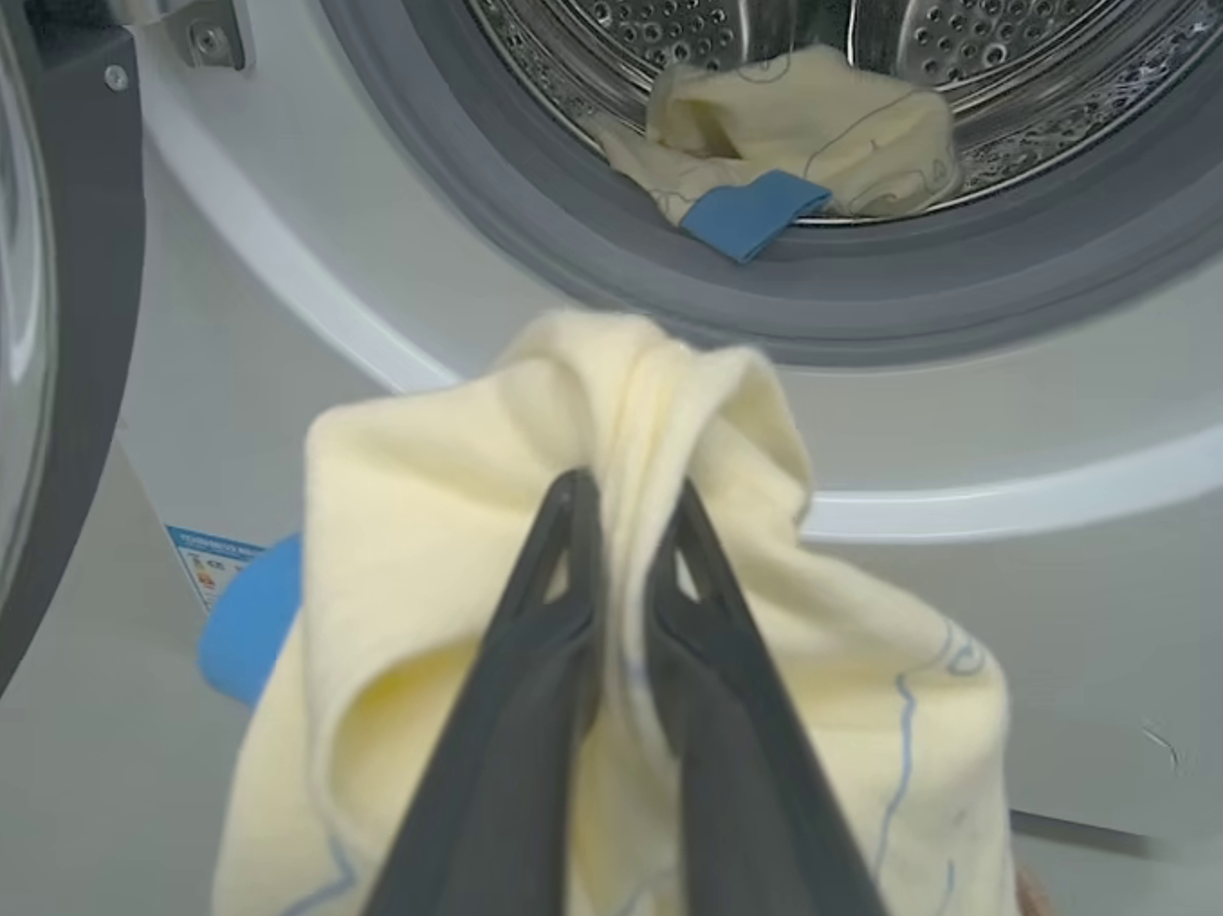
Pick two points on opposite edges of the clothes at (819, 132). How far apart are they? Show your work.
Actual size ≈ 14.5 cm
Edge pixels: (594, 140), (953, 128)
Size in the image = √((953 - 594)² + (140 - 128)²) = 359 px
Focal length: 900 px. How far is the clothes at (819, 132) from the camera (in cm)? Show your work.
Distance = focal length · actual size / size in the image = 900 · 14.5 / 359 = 36.4 cm
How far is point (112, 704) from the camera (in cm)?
52.3
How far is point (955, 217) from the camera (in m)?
0.338
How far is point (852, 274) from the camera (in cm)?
32.9
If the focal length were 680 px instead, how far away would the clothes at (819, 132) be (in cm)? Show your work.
Distance = focal length · actual size / size in the image = 680 · 14.5 / 359 = 27.5 cm
